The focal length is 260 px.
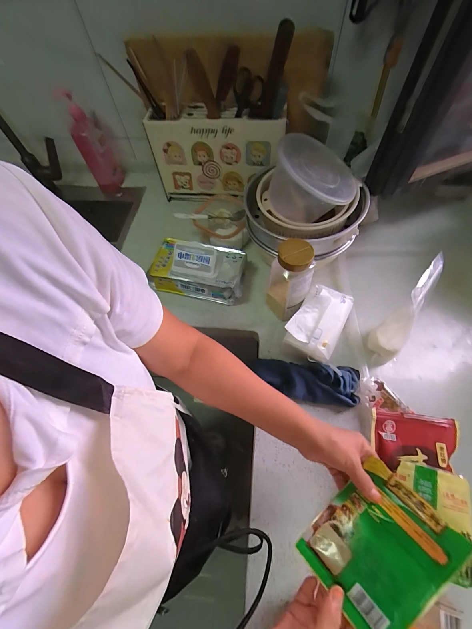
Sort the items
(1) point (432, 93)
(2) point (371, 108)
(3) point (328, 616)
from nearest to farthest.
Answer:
1. (3) point (328, 616)
2. (1) point (432, 93)
3. (2) point (371, 108)

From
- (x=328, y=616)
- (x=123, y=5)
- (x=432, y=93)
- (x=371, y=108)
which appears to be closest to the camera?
(x=328, y=616)

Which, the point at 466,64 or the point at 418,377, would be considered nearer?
the point at 466,64

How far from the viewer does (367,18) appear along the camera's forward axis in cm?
58.7

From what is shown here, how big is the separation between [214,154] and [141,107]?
22.6cm

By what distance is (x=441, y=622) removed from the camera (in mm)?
342

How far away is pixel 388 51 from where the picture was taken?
545 millimetres

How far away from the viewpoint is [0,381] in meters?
0.154

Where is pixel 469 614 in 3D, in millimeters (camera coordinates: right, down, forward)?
(337, 435, 379)

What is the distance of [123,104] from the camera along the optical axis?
0.729 meters

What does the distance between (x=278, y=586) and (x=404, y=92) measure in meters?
0.856

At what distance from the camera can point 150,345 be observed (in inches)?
11.81

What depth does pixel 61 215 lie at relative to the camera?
188mm

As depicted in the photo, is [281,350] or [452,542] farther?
[281,350]

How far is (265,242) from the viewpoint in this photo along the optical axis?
57.3cm

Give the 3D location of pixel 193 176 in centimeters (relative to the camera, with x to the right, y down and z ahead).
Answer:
(-12.0, -39.2, 74.3)

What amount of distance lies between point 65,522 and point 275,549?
0.392 meters

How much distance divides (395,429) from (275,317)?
314 mm

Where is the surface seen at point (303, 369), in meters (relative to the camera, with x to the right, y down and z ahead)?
(0.137, 0.112, 0.528)

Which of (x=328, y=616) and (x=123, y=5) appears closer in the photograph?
(x=328, y=616)

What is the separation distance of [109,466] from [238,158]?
0.713m

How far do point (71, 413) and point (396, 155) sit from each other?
2.321 feet

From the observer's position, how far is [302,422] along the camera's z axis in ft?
1.091
